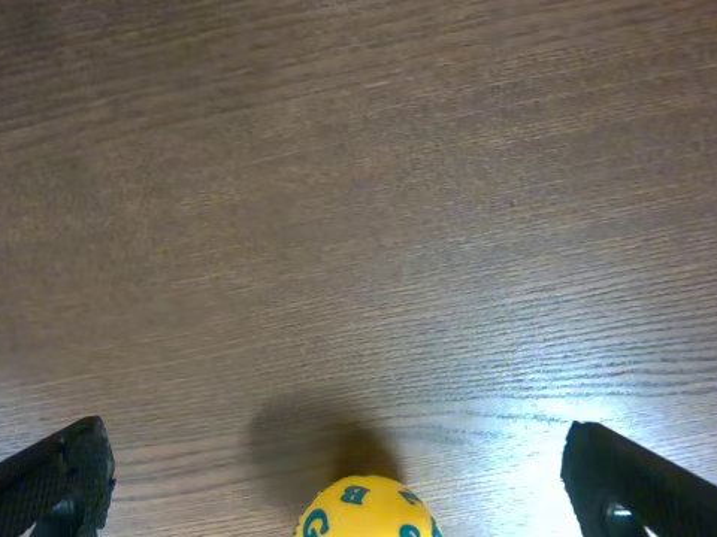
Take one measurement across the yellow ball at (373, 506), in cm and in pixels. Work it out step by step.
True span ≈ 4.9 cm
Edges: (309, 506), (426, 506)
Apparent span = 426 − 309 = 117 px
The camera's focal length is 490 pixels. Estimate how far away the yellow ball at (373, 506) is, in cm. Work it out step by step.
Depth = focal length × true span / apparent span = 490 × 4.9 / 117 = 20.5 cm
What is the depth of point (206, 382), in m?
0.228
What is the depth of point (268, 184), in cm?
21.1
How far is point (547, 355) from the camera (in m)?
0.226
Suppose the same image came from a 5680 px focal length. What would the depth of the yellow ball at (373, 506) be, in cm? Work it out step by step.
Depth = focal length × true span / apparent span = 5680 × 4.9 / 117 = 237.9 cm
